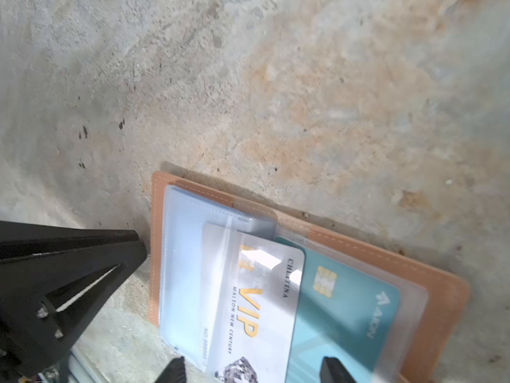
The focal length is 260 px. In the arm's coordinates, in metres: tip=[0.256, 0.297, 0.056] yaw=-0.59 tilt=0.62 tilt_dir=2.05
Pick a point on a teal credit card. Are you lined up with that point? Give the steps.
Teal credit card: at (343, 308)
Spot straight below the gripper: (293, 324)
Error right in the image ≈ 0.023 m
Error up in the image ≈ 0.013 m
Image right, in the arm's axes = (cos(yaw), sin(yaw)) = (cos(-0.59), sin(-0.59)) = (0.831, -0.556)
Image up, in the arm's axes = (-sin(yaw), cos(yaw)) = (0.556, 0.831)
Move = error right × image right + error up × image up = 0.023 × (0.831, -0.556) + 0.013 × (0.556, 0.831) = (0.026, -0.002) m
Goal = tip + move = (0.256, 0.297) + (0.026, -0.002) = (0.282, 0.295) m
Length of the move = √(0.026² + (-0.002)²) = 0.026 m
Lined up (within 0.02 m)? 0.026 ≥ 0.02, so no
